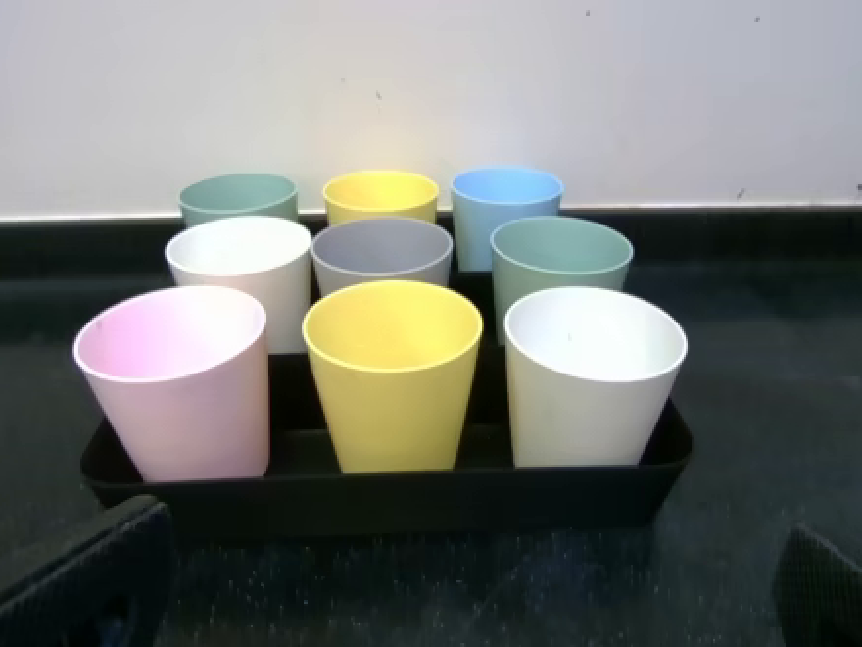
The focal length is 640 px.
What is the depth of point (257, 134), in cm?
45.2
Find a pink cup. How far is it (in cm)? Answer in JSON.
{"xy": [177, 383], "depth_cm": 23.6}
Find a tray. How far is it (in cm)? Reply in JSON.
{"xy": [398, 498], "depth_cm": 26.6}
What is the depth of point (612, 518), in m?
0.28
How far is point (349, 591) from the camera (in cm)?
25.7
